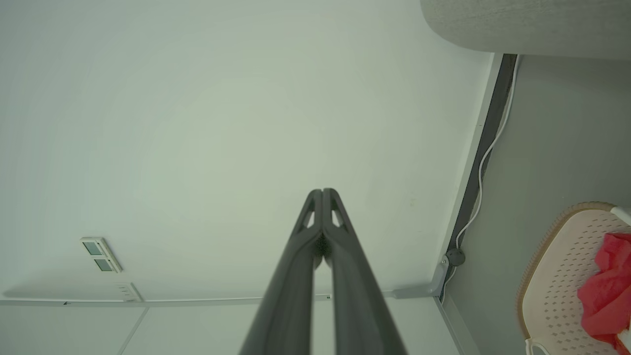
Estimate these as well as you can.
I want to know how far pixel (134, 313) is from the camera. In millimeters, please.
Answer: Roughly 818mm
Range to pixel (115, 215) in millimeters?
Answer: Roughly 681mm
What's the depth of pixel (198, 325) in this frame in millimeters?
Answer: Roughly 787mm
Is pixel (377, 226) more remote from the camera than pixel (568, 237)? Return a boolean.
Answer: True
